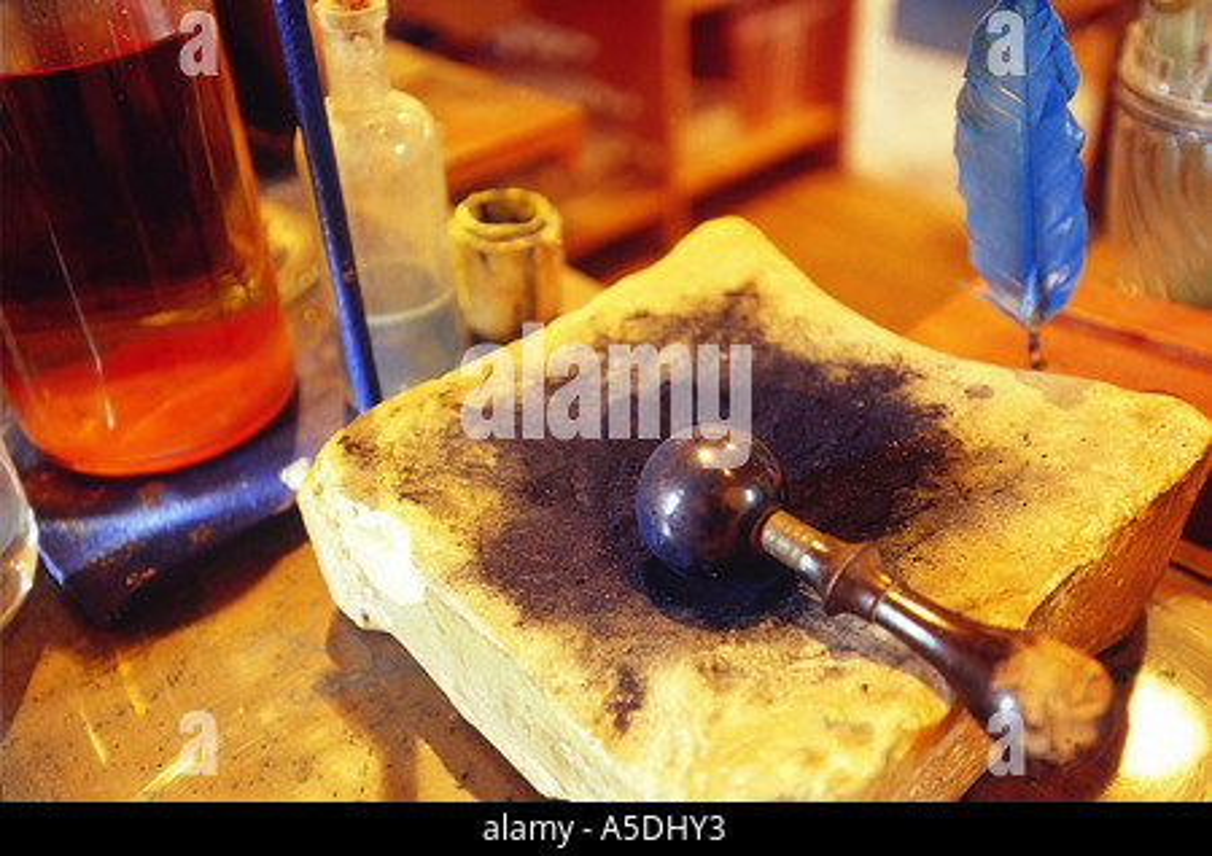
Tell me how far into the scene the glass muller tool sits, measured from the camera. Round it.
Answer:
I'd estimate 50 centimetres.
